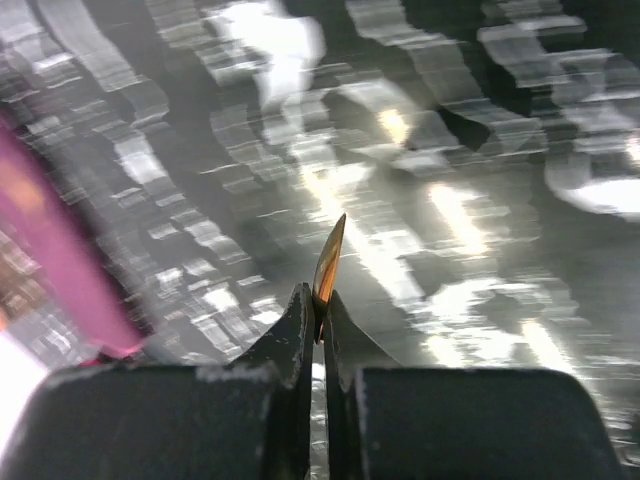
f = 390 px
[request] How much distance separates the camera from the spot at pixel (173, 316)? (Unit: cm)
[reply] about 35.4 cm
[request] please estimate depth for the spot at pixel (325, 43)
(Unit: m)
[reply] about 0.149 m
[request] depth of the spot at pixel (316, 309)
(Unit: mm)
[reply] about 119 mm
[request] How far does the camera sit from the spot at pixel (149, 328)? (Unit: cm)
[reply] about 39.8 cm
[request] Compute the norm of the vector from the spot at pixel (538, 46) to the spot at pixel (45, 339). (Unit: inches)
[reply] about 30.1 in
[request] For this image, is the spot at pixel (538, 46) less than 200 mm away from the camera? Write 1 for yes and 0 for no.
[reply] 1
